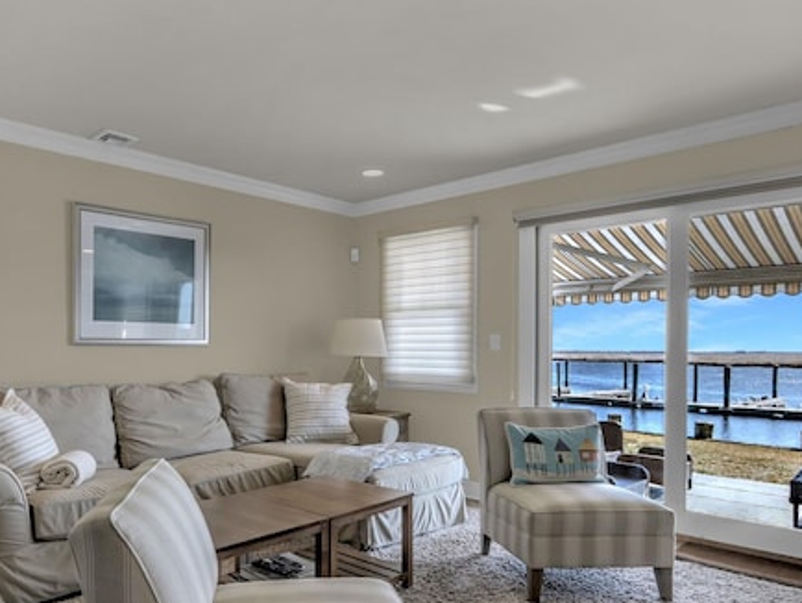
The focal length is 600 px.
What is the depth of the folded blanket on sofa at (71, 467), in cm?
275.8
